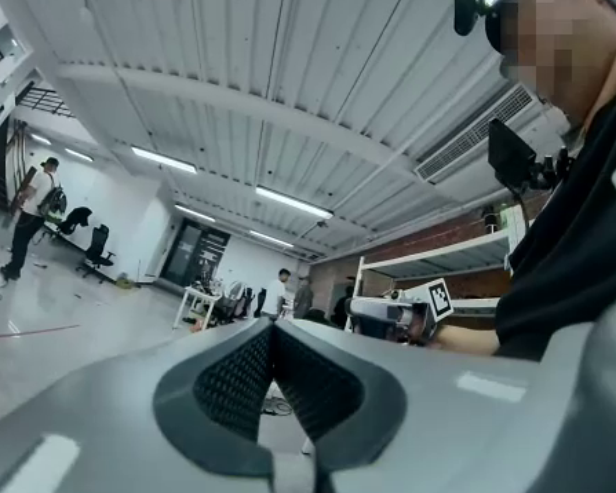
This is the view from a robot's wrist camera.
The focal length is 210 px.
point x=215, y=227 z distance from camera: 4.57 metres.
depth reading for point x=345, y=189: 3.07 metres.
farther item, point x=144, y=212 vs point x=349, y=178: Point x=144, y=212.
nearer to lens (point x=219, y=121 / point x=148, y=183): Point x=219, y=121.
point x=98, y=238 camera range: 3.18 metres.
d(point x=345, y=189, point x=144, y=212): 4.25 metres.
